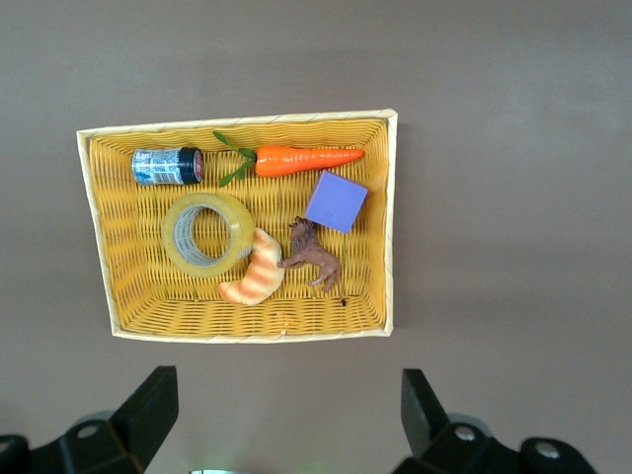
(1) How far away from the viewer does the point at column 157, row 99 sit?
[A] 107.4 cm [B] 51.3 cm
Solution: [B]
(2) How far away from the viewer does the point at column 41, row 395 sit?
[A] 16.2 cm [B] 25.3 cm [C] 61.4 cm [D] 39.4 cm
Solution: [C]
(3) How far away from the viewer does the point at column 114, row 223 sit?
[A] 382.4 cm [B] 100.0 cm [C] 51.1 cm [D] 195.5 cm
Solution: [C]
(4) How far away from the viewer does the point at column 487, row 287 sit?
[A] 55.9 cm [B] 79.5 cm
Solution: [A]
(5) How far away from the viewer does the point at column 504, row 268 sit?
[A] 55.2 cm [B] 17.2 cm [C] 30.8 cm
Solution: [A]
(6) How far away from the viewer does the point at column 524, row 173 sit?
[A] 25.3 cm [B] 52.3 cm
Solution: [B]
